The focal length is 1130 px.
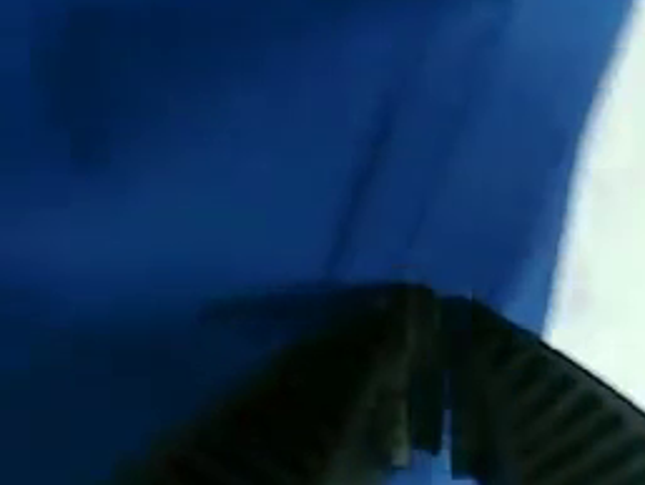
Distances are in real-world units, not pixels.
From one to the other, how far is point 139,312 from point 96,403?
1.4cm

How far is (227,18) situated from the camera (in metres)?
0.135

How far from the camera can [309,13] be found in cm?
13.3

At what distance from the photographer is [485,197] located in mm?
136

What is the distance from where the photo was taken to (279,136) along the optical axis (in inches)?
5.41

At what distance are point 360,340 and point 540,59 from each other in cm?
3.9

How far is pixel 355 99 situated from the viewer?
135 mm

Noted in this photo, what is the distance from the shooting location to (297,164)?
0.453 ft

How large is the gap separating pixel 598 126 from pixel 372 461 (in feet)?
0.165

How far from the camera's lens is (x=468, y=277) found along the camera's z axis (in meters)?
0.140

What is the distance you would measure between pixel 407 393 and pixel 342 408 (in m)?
0.014

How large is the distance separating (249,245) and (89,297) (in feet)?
0.070

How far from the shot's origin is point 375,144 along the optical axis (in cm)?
13.6

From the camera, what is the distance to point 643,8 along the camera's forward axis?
5.23 inches

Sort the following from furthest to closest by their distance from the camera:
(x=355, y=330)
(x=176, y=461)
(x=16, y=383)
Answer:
1. (x=16, y=383)
2. (x=355, y=330)
3. (x=176, y=461)

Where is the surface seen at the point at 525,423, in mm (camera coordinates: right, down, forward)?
(19, 17, 109)

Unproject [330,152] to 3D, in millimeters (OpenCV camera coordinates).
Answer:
(1, -11, 137)

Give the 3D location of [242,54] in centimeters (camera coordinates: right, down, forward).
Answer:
(-0.9, -2.2, 13.5)

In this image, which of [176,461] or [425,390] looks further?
[425,390]

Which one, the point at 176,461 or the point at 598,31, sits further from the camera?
the point at 598,31

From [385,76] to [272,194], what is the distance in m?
0.020

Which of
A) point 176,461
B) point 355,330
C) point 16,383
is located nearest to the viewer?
point 176,461
